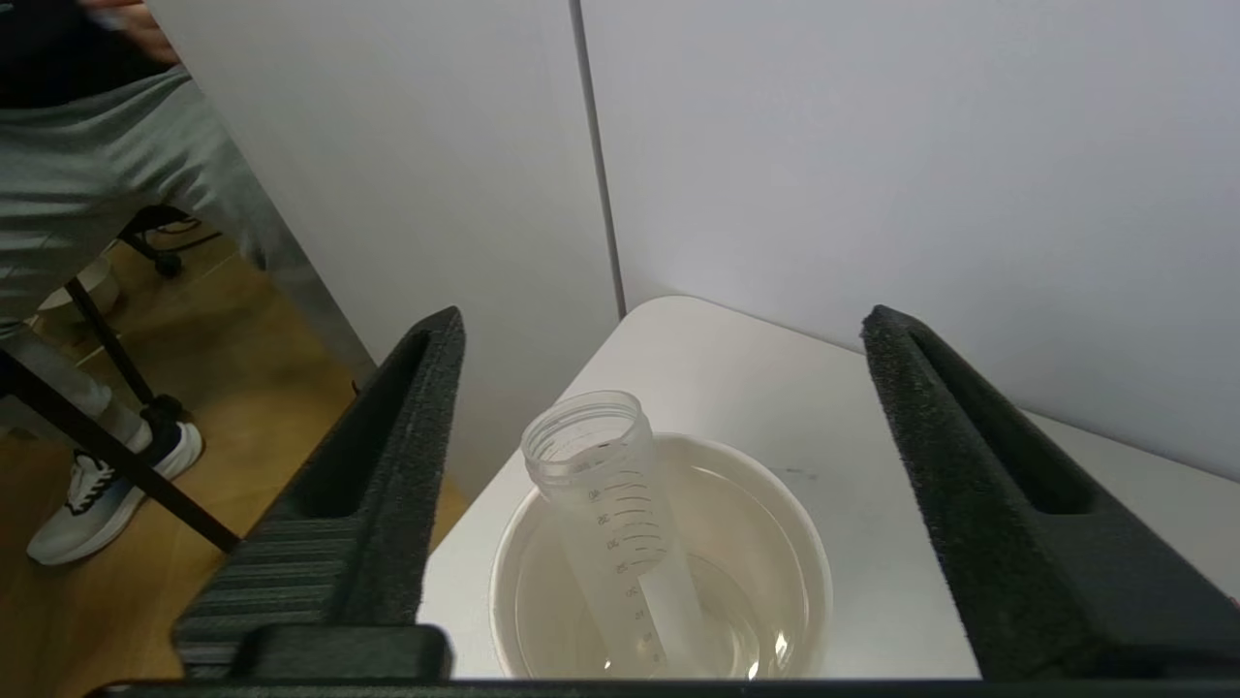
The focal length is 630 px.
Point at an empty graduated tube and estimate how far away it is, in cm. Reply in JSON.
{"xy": [601, 494], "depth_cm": 18.9}
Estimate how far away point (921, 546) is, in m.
0.265
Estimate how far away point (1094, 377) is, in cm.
25.8
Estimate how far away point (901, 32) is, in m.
0.213
